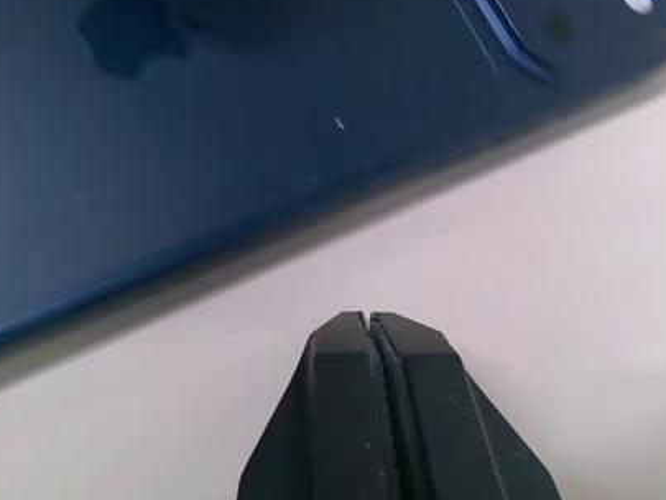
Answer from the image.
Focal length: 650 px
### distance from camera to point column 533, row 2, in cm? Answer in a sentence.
Seen from the camera, point column 533, row 2 lies at a depth of 12.8 cm.

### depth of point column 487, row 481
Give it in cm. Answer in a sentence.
Measured from the camera, point column 487, row 481 is 6.0 cm away.

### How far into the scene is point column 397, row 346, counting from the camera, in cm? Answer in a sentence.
Point column 397, row 346 sits 7.7 cm from the camera.

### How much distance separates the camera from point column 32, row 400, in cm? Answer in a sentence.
The camera sees point column 32, row 400 at a depth of 8.9 cm.

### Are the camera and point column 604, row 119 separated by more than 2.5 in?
yes

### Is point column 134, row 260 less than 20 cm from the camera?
yes

